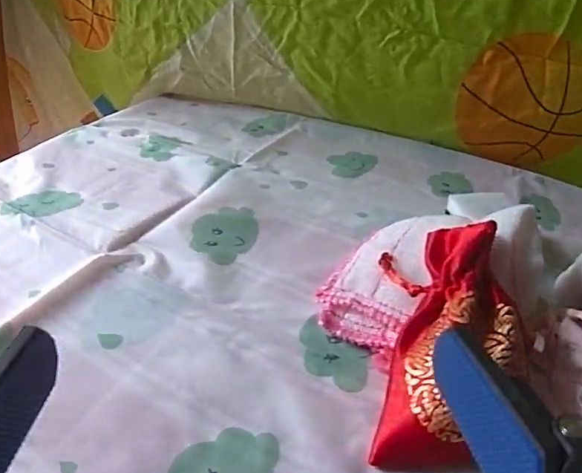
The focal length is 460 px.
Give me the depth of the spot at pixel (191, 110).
531 millimetres
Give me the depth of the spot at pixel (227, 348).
224 millimetres
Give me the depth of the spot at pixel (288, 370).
216 millimetres
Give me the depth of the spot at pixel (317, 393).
205 millimetres
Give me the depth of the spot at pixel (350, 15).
408 millimetres
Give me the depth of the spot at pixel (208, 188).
362 millimetres
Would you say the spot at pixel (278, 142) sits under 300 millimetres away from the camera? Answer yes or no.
no
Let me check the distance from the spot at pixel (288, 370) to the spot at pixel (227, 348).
33 millimetres
